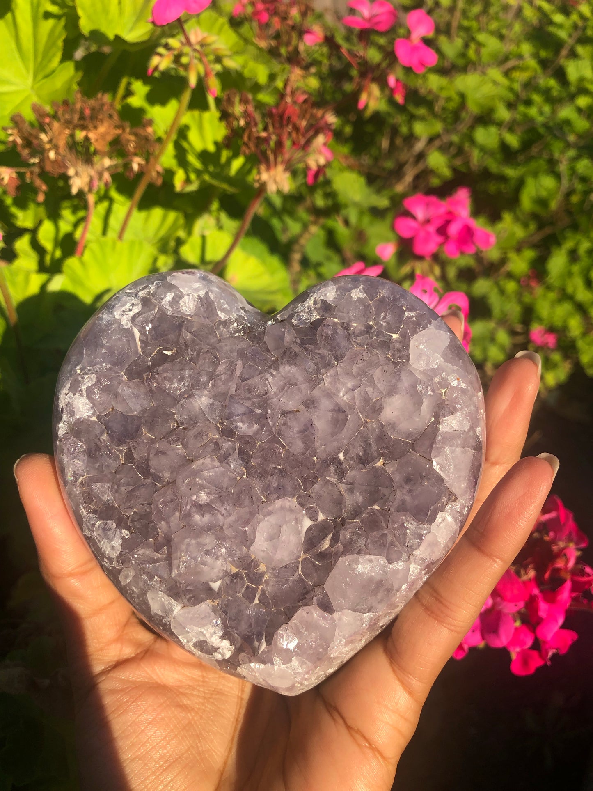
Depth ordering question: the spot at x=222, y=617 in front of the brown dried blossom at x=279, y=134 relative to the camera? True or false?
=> True
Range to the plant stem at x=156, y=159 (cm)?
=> 30.5 centimeters
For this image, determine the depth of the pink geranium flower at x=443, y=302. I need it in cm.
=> 33.4 centimeters
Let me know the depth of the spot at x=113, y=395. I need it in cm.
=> 25.7 centimeters
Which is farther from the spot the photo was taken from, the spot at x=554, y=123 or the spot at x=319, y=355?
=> The spot at x=554, y=123
